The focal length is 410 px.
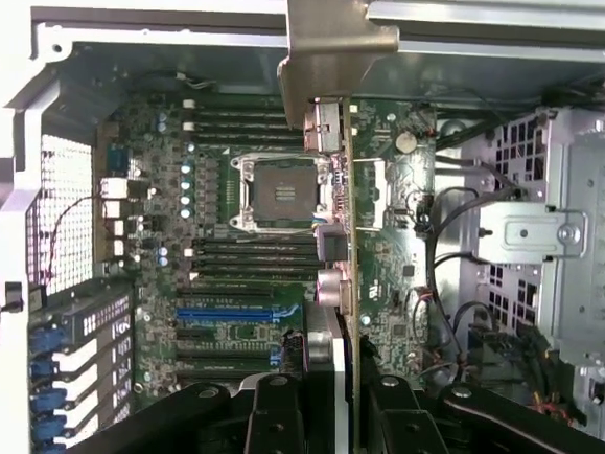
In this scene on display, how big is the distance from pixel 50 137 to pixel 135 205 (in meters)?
0.112

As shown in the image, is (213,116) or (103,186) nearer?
(103,186)

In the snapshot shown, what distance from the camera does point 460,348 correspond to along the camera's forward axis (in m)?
0.375

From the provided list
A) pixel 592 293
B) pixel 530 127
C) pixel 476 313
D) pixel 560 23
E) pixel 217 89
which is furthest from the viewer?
pixel 476 313

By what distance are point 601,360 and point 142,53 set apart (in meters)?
0.380

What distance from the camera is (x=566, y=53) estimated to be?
0.241 m

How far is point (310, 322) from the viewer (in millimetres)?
133

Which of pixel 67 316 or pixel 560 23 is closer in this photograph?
pixel 560 23

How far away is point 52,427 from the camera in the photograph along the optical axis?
0.911ft

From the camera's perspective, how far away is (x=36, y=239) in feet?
0.836

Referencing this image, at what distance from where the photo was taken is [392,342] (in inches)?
15.79

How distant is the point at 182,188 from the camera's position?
385 mm

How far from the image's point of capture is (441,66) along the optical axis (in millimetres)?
271

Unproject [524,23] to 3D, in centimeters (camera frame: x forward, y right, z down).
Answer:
(23.9, 13.1, -12.0)

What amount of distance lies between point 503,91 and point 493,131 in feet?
0.215

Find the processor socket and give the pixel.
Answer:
(279, 196)

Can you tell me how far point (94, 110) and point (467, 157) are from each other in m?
0.338

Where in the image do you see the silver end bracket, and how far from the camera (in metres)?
(332, 33), 0.099 metres

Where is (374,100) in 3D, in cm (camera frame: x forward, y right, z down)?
(38.4, 6.8, -11.8)
